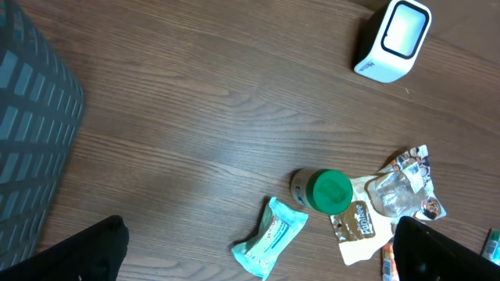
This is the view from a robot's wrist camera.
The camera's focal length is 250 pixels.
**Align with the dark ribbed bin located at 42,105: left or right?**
Easy: left.

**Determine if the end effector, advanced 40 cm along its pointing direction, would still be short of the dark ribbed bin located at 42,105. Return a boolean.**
False

